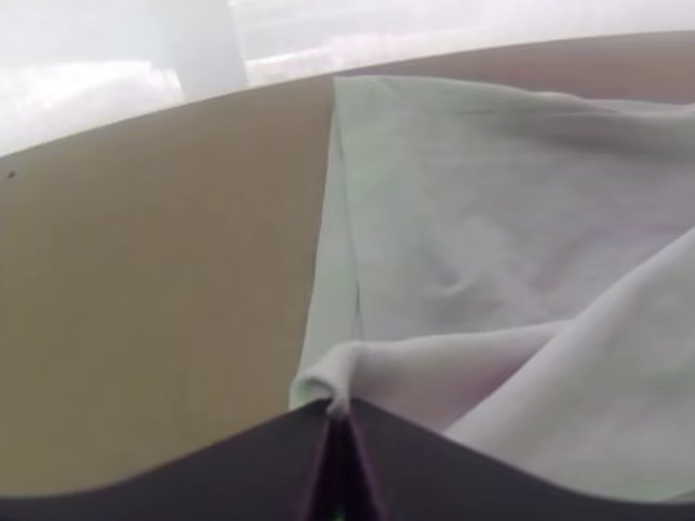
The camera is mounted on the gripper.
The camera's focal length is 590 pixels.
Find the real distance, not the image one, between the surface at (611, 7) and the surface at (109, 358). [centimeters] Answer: ~75.2 cm.
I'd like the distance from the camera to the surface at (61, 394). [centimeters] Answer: ~33.3 cm.
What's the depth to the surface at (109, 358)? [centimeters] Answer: ~34.5 cm.
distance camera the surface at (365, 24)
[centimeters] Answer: ~68.2 cm.
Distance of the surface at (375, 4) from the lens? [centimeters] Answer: ~65.9 cm.
